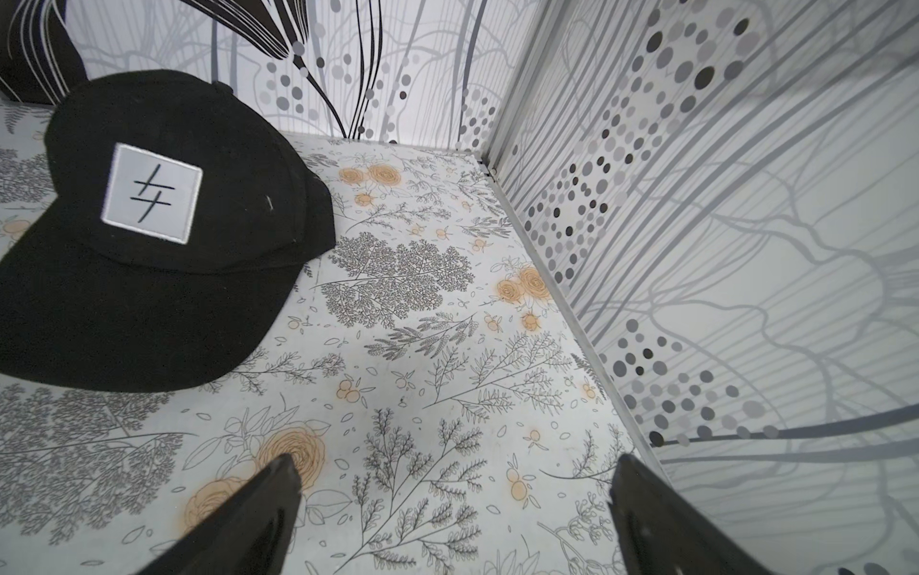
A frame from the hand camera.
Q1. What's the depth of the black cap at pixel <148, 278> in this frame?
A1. Approximately 22 cm.

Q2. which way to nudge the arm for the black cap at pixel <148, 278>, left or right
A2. Going by the photo, left.

